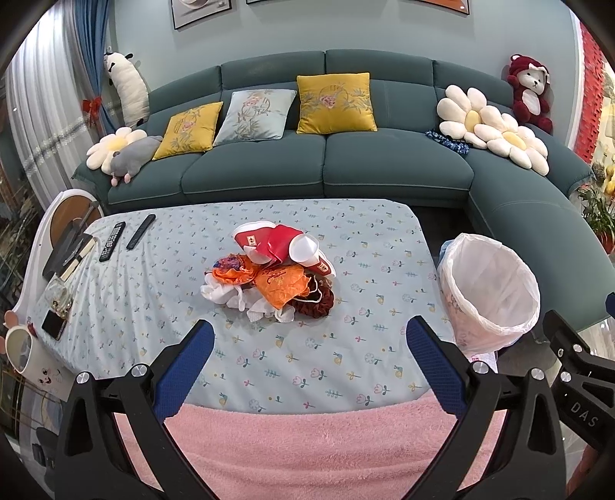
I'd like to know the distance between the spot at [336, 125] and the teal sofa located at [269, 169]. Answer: 0.472 meters.
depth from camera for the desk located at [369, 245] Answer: 0.501 meters.
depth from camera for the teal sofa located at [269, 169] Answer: 0.986 meters.
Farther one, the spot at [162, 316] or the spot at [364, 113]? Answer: The spot at [364, 113].
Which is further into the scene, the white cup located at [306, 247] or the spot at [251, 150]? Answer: The spot at [251, 150].
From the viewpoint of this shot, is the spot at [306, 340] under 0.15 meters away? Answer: No.
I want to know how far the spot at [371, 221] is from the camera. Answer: 0.561 meters.
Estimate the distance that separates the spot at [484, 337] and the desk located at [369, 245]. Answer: 0.310 meters.
